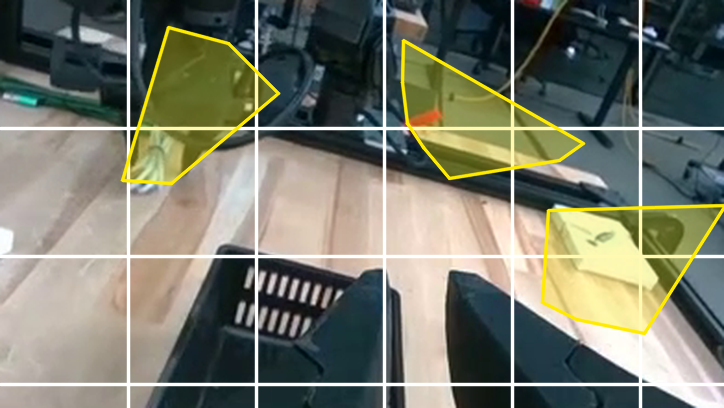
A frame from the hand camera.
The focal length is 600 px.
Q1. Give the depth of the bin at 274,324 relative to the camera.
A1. Approx. 14.6 in

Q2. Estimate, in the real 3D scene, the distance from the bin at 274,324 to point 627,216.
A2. Approx. 19.5 in

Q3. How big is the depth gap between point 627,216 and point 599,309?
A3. Approx. 6.5 in

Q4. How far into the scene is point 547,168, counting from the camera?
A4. Approx. 31.9 in

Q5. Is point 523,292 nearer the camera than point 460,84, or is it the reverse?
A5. Point 523,292

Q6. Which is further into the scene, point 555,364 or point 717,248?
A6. Point 717,248

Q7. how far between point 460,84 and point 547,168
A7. Approx. 135.4 in

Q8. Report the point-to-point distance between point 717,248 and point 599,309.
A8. Approx. 118.1 in

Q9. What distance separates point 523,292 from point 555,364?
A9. Approx. 18.5 in

